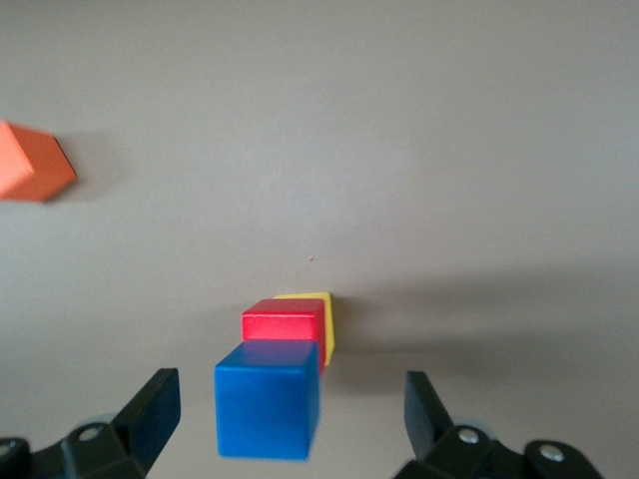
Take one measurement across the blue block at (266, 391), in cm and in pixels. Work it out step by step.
Real size ≈ 6.3 cm
Opposite edges: (266, 340), (266, 458)
Size in the image = 458 - 340 = 118 px
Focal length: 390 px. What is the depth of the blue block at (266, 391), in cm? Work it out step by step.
Depth = focal length * real size / size in the image = 390 * 6.3 / 118 = 20.8 cm
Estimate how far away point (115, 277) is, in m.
0.37
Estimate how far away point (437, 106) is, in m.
0.32
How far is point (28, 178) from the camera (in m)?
0.32
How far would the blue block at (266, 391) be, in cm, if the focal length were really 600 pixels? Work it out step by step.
Depth = focal length * real size / size in the image = 600 * 6.3 / 118 = 32.0 cm
